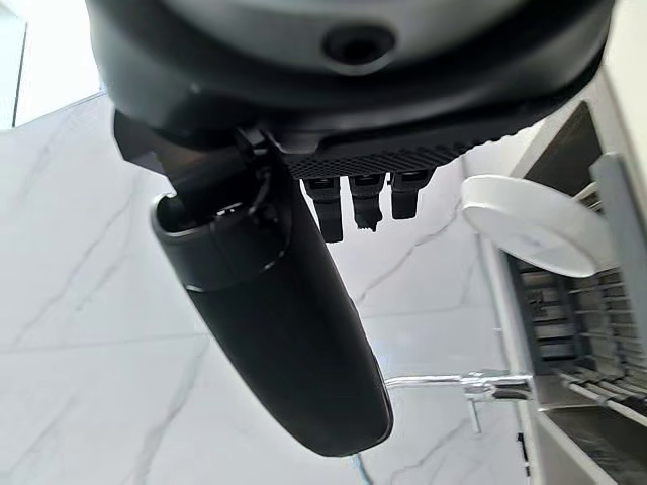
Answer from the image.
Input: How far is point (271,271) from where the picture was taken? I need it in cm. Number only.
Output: 6
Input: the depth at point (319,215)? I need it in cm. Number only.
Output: 17
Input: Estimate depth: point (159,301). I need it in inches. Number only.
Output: 30
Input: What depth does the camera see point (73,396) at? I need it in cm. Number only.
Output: 81
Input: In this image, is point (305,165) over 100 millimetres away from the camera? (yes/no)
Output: No.
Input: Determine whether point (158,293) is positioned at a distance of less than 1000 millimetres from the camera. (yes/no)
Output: Yes.
